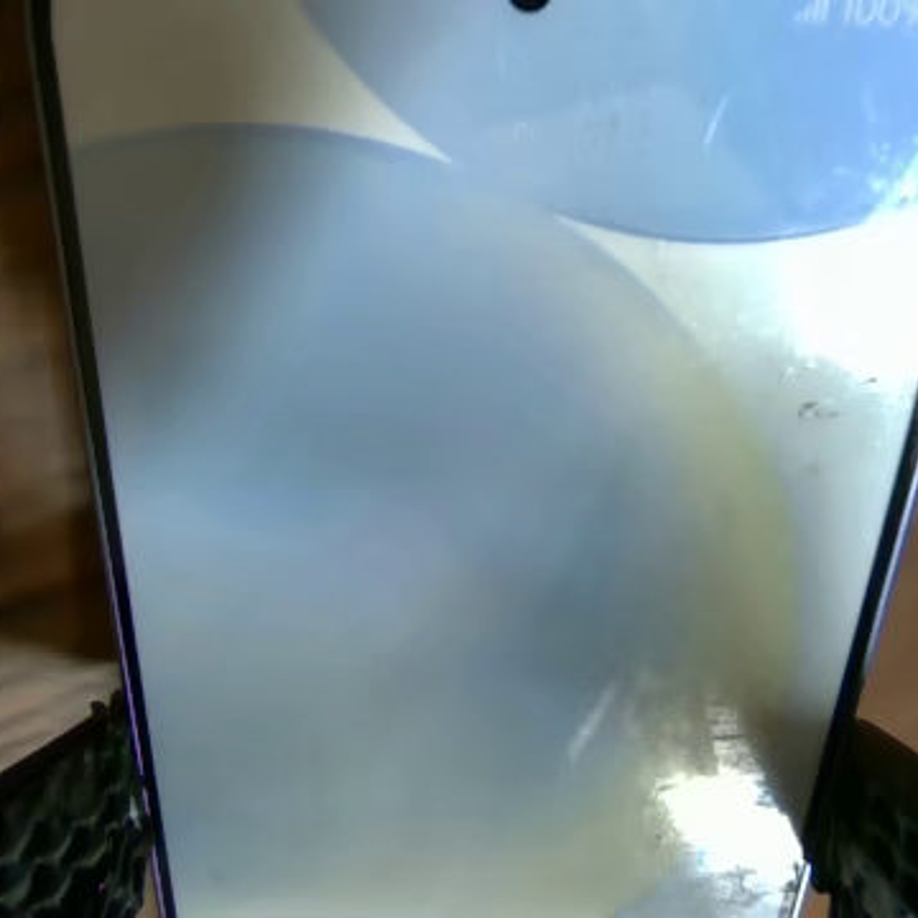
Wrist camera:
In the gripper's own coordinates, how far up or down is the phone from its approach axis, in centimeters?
5.7 centimeters up
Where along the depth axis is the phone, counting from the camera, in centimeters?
Around 7.1 centimeters
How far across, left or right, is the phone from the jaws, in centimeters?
0.3 centimeters to the right
